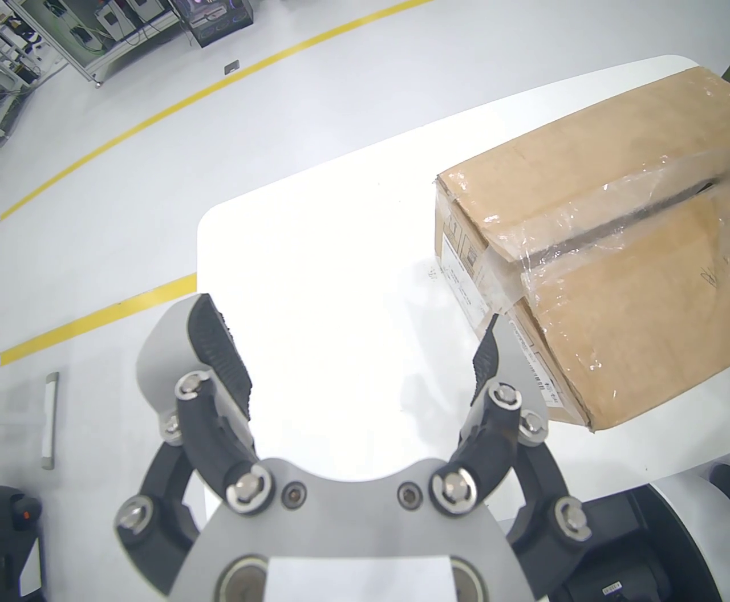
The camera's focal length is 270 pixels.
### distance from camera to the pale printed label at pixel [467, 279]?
It's 0.290 meters away.

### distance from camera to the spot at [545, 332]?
It's 0.188 meters away.

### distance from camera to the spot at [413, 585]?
It's 0.048 meters away.

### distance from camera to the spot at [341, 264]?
It's 0.438 meters away.

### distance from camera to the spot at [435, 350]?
It's 0.366 meters away.

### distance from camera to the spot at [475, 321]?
It's 0.333 meters away.

